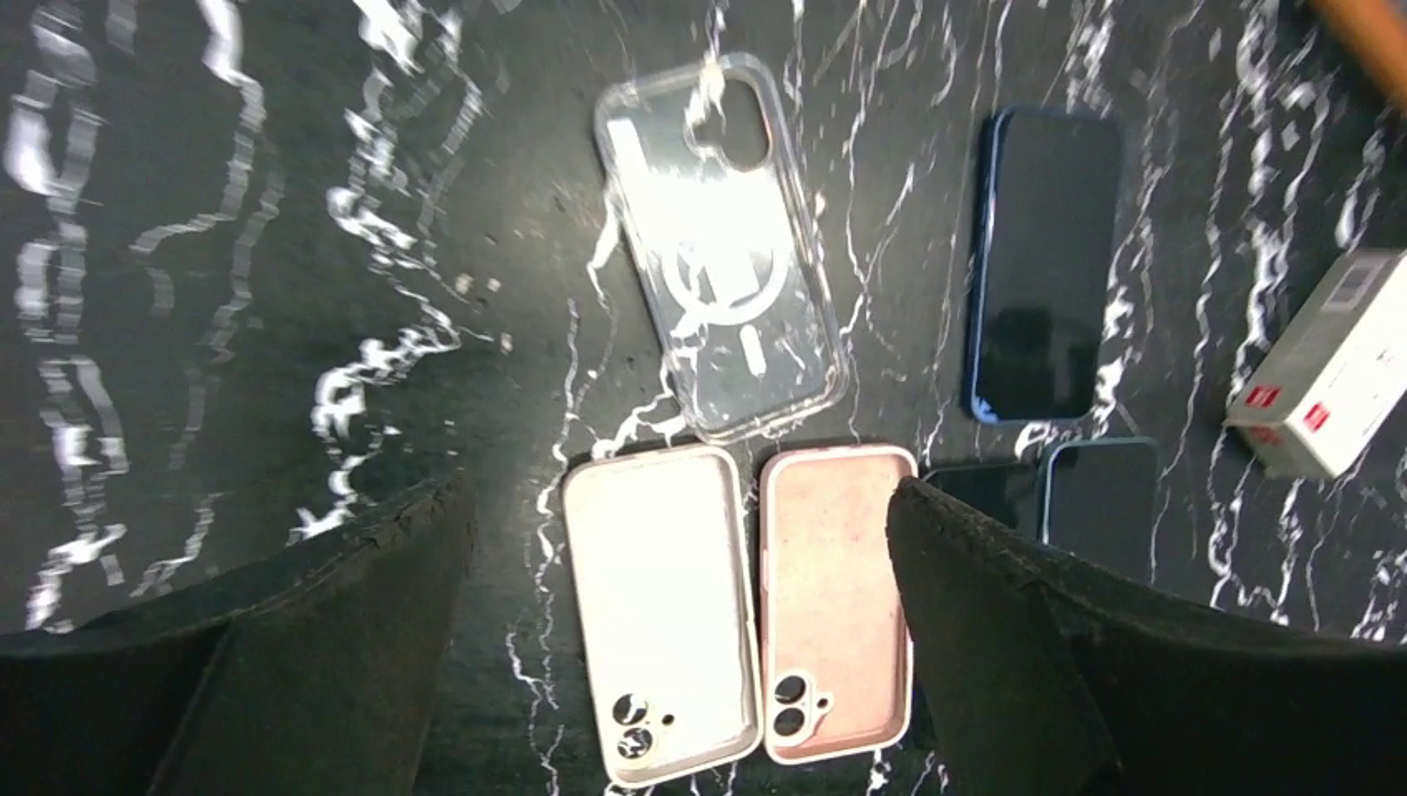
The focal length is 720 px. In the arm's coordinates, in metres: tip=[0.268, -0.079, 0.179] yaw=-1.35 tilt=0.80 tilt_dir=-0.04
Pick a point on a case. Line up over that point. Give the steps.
Case: pixel (720, 228)
Spot straight below the gripper: (586, 407)
Gap right in the picture ≈ 0.058 m
Gap up in the picture ≈ 0.075 m
Picture right, in the arm's axes = (cos(yaw), sin(yaw)) = (cos(-1.35), sin(-1.35)) = (0.219, -0.976)
Picture up, in the arm's axes = (-sin(yaw), cos(yaw)) = (0.976, 0.219)
Move = gap right · picture right + gap up · picture up = 0.058 · (0.219, -0.976) + 0.075 · (0.976, 0.219) = (0.086, -0.040) m
Target = tip + move = (0.268, -0.079) + (0.086, -0.040) = (0.354, -0.119) m
Distance to move = √(0.086² + (-0.040)²) = 0.095 m
Lined up to begin with (within 0.02 m)? 0.095 ≥ 0.02, so no
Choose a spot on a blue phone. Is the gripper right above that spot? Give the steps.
Blue phone: pixel (1100, 473)
Spot straight below the gripper: (586, 407)
Gap right in the picture ≈ 0.265 m
Gap up in the picture ≈ -0.042 m
Picture right, in the arm's axes = (cos(yaw), sin(yaw)) = (cos(-1.35), sin(-1.35)) = (0.219, -0.976)
Picture up, in the arm's axes = (-sin(yaw), cos(yaw)) = (0.976, 0.219)
Move = gap right · picture right + gap up · picture up = 0.265 · (0.219, -0.976) + (-0.042) · (0.976, 0.219) = (0.017, -0.268) m
Target = tip + move = (0.268, -0.079) + (0.017, -0.268) = (0.285, -0.347) m
Distance to move = √(0.017² + (-0.268)²) = 0.269 m
Lined up (within 0.02 m)? 0.269 ≥ 0.02, so no
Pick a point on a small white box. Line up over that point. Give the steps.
Small white box: pixel (1321, 393)
Spot straight below the gripper: (586, 407)
Gap right in the picture ≈ 0.369 m
Gap up in the picture ≈ 0.000 m
Picture right, in the arm's axes = (cos(yaw), sin(yaw)) = (cos(-1.35), sin(-1.35)) = (0.219, -0.976)
Picture up, in the arm's axes = (-sin(yaw), cos(yaw)) = (0.976, 0.219)
Move = gap right · picture right + gap up · picture up = 0.369 · (0.219, -0.976) + 0.000 · (0.976, 0.219) = (0.081, -0.360) m
Target = tip + move = (0.268, -0.079) + (0.081, -0.360) = (0.349, -0.439) m
Distance to move = √(0.081² + (-0.360)²) = 0.369 m
Lined up to begin with (within 0.02 m)? 0.369 ≥ 0.02, so no
